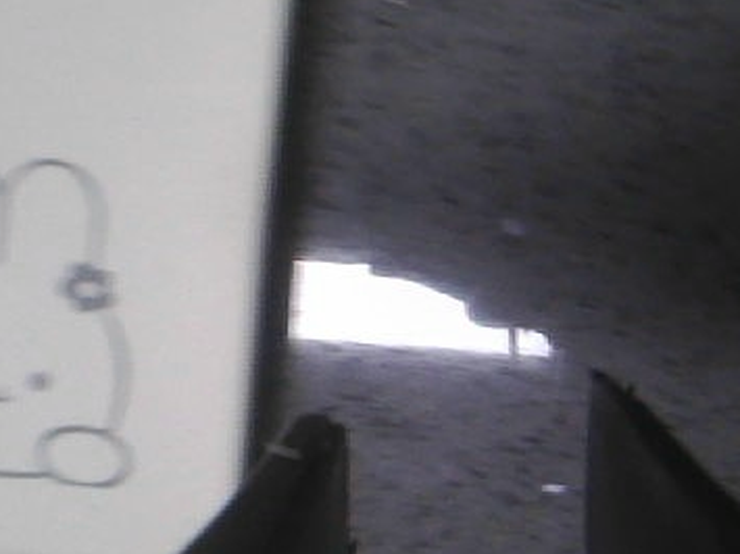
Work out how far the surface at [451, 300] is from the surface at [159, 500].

7.9 centimetres

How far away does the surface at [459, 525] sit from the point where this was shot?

22.4 centimetres

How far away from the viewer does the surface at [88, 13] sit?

21.9 centimetres

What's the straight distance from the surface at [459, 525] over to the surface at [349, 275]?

5.9 centimetres

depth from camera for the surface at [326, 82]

21.2 centimetres

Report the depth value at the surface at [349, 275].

21.8 centimetres

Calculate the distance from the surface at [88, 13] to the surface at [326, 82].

5.2 centimetres

